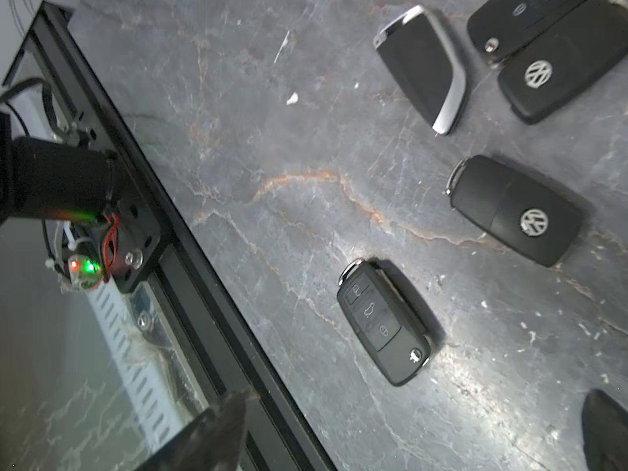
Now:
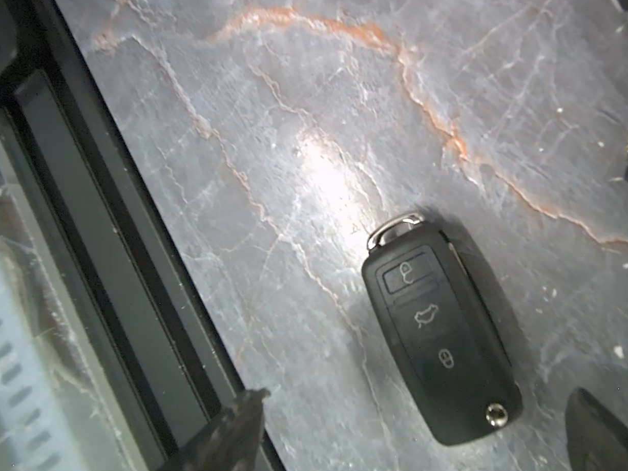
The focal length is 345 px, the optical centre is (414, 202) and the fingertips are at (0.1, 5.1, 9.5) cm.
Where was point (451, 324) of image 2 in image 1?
[382, 310]
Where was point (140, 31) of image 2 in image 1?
[217, 208]
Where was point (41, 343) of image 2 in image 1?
[179, 405]
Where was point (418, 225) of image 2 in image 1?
[361, 263]
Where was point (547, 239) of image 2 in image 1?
[431, 252]
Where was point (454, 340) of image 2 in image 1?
[383, 317]
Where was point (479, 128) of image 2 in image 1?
[384, 204]
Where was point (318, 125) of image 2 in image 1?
[308, 228]
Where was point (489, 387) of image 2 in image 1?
[409, 341]
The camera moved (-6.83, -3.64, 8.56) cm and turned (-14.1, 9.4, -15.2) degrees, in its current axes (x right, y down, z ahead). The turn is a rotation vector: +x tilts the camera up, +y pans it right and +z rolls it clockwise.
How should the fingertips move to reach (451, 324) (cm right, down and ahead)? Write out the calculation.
Same point in image 1: (382, 310)
Lens distortion: small
Without the rotation = (382, 310) rotated by (14.1, -9.4, 15.2) degrees = (310, 205)
Parallax in x = 310 - 451 = -141 px
Pixels from centre = 310 - 414 = -104 px
Depth = (focal length × move right - pixels from centre × move ahead) / parallax = (345 × (-6.83) - (-104) × 8.56) / (-141) = (-2356.35 - (-890.24)) / (-141) = -1466.11 / (-141) = 10.4 cm
Right of the camera ≈ 1.1 cm
Down from the camera ≈ 3.4 cm
From the fingertips = (right, down, depth) - fingertips = (1.1, 3.4, 10.4) - (0.1, 5.1, 9.5) = (1.0, -1.7, 0.9) cm
Between the fingers? no
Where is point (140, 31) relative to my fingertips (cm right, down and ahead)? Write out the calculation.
Same point in image 1: (217, 208)
Lens distortion: small, but non-square pixels can throw off triangulation
Depth by eye ≈ 15.1 cm
Right of the camera ≈ -12.1 cm
Down from the camera ≈ -7.0 cm
From the fingertips = (right, down, depth) - fingertips = (-12.1, -7.0, 15.1) - (0.1, 5.1, 9.5) = (-12.2, -12.1, 5.6) cm
Between the fingers? no
